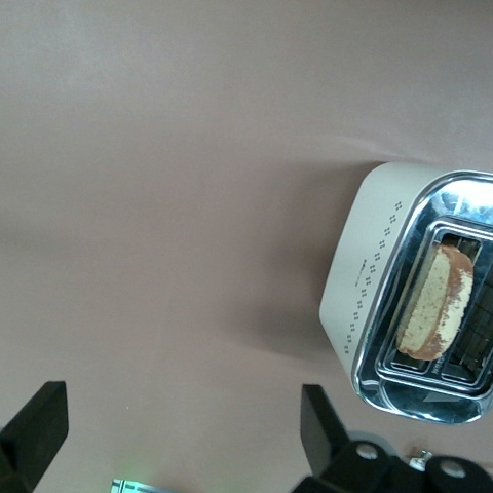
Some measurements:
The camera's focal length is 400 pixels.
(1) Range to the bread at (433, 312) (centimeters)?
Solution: 35.0 cm
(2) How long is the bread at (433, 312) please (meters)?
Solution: 0.107 m
